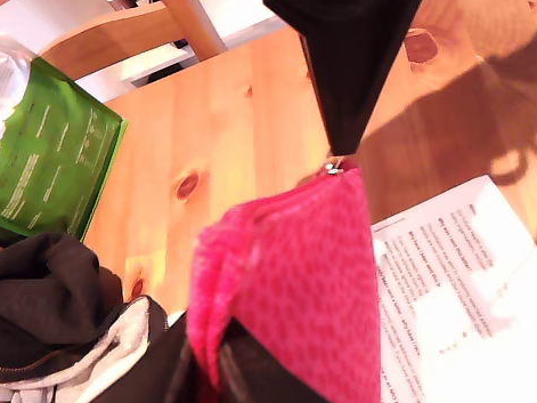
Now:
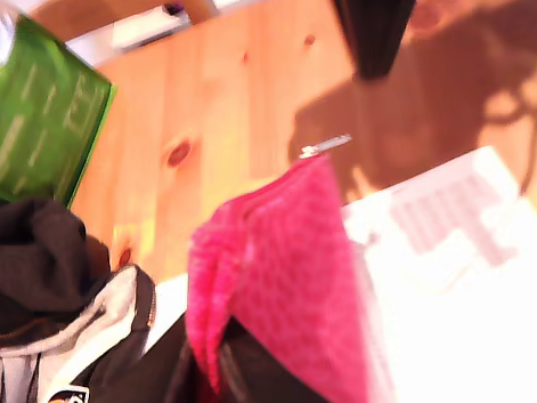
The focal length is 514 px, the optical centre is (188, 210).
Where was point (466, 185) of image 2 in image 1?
[471, 212]
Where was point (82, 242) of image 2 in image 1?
[96, 274]
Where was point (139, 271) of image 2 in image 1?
[151, 301]
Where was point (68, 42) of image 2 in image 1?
[79, 80]
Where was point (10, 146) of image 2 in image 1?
[26, 183]
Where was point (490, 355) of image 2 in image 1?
[499, 381]
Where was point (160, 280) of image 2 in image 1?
[172, 310]
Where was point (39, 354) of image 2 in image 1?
[55, 386]
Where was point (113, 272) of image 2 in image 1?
[126, 303]
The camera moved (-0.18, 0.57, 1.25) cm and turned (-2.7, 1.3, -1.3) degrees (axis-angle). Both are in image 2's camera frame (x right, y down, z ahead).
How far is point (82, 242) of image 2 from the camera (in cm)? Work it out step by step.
In image 1: (96, 274)
Lens distortion: small
With the camera's turn undone = (96, 274) rotated by (2.7, -1.3, 1.3) degrees = (83, 248)
Parallax in y = 248 - 242 = 6 px, too small to triangulate
Depth by eye ≈ 43.4 cm
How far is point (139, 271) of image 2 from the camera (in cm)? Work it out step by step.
In image 1: (151, 301)
Lens distortion: small
With the camera's turn undone = (151, 301) rotated by (2.7, -1.3, 1.3) degrees = (138, 275)
Parallax in y = 275 - 271 = 4 px, too small to triangulate
Depth by eye ≈ 43.8 cm
